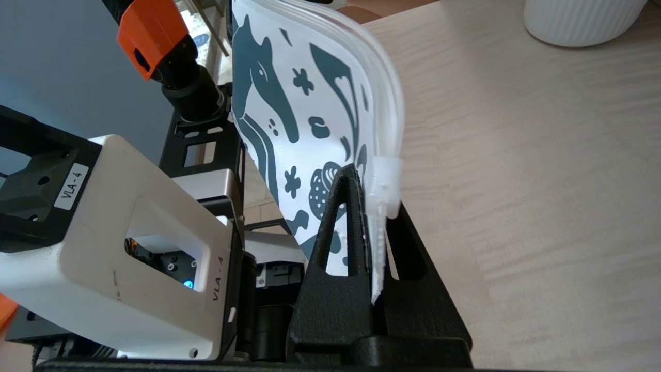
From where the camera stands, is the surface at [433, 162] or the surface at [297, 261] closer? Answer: surface at [433, 162]
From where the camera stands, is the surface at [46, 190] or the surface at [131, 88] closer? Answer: surface at [46, 190]
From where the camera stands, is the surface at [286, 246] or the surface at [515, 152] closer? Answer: surface at [515, 152]
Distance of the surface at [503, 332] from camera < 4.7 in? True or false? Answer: false
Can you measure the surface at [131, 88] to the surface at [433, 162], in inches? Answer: 42.6
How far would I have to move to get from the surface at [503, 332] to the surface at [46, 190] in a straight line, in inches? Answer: 13.0
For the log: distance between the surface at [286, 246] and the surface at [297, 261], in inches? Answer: 2.1
